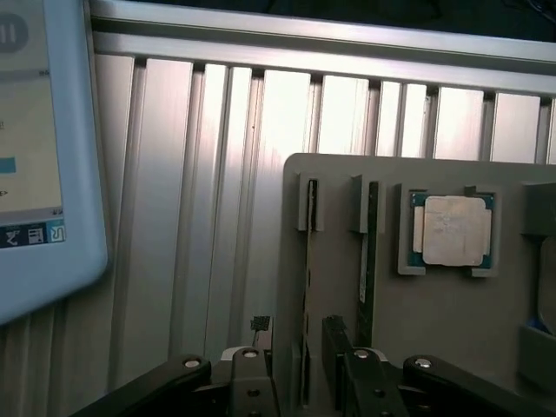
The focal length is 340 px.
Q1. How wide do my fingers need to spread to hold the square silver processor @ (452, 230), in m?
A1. About 0.039 m

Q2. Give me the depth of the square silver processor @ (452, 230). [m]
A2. About 0.211 m

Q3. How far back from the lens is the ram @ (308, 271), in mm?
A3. About 217 mm

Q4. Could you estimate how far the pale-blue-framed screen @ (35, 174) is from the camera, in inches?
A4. About 7.7 in

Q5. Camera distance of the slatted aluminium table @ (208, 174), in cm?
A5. About 22.9 cm

